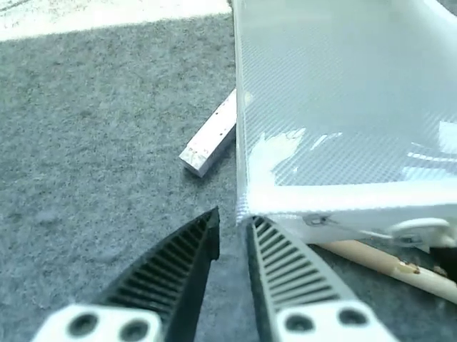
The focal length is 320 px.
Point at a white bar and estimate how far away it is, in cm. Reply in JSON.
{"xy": [211, 136], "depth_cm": 19.4}
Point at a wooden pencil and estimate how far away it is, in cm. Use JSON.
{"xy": [385, 260], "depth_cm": 16.3}
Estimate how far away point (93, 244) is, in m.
0.19
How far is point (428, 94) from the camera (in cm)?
19.5
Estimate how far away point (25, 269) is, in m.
0.19
